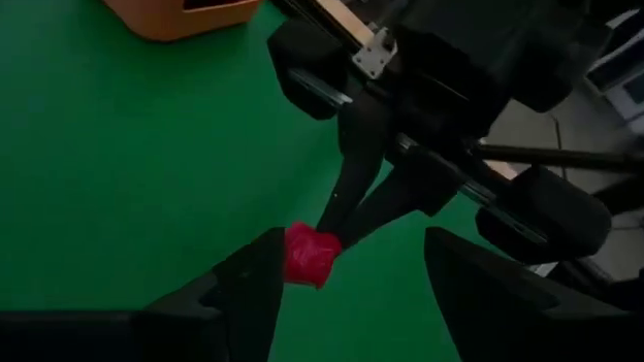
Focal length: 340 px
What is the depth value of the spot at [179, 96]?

About 354 mm.

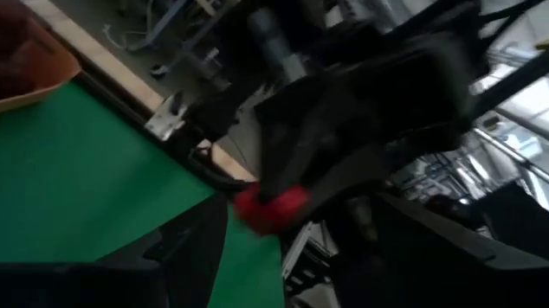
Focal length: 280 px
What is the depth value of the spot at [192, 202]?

About 578 mm.

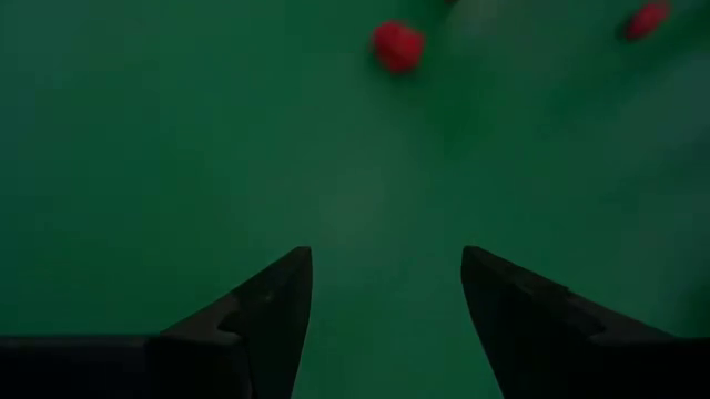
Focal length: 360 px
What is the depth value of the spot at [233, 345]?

About 55 mm.

